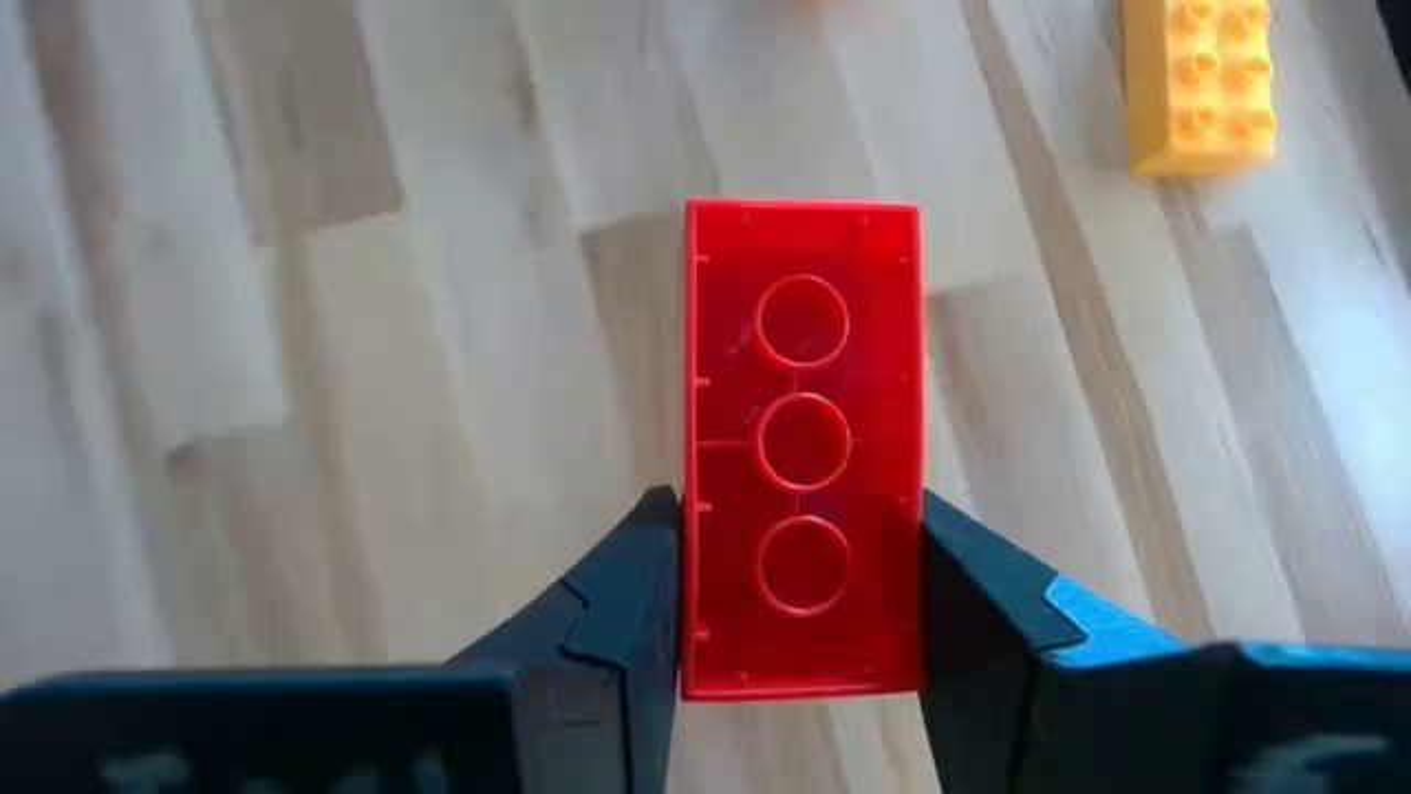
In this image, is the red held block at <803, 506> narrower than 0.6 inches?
No
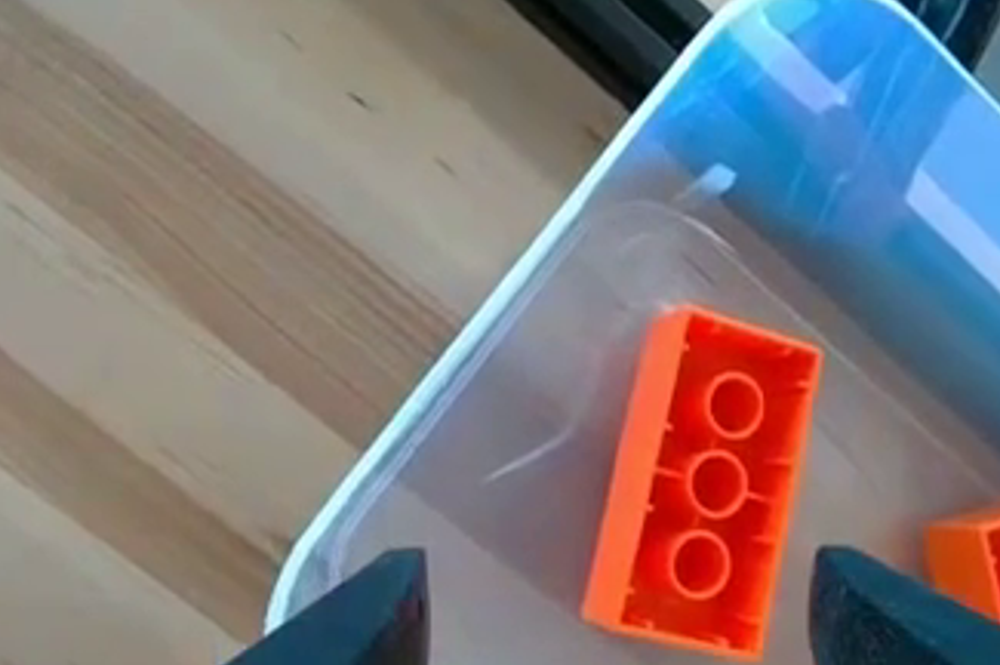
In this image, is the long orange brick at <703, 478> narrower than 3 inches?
Yes
